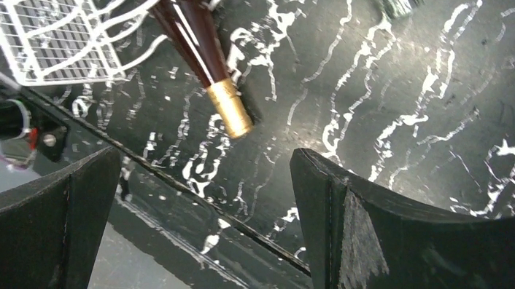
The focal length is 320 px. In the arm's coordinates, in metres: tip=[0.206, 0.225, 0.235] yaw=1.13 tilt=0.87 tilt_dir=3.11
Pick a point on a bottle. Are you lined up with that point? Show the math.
Bottle: pixel (182, 12)
Where the gripper would land if lowered vertically: (297, 114)
Gap right in the image: about -0.110 m
Gap up in the image: about 0.109 m
Image right, in the arm's axes = (cos(yaw), sin(yaw)) = (cos(1.13), sin(1.13)) = (0.427, 0.904)
Image up, in the arm's axes = (-sin(yaw), cos(yaw)) = (-0.904, 0.427)
Move = gap right * image right + gap up * image up = -0.110 * (0.427, 0.904) + 0.109 * (-0.904, 0.427) = (-0.146, -0.053) m
Goal = tip + move = (0.206, 0.225) + (-0.146, -0.053) = (0.060, 0.172) m
Length of the move = sqrt((-0.146)^2 + (-0.053)^2) = 0.155 m
Lined up (within 0.02 m)? 0.155 >= 0.02, so no
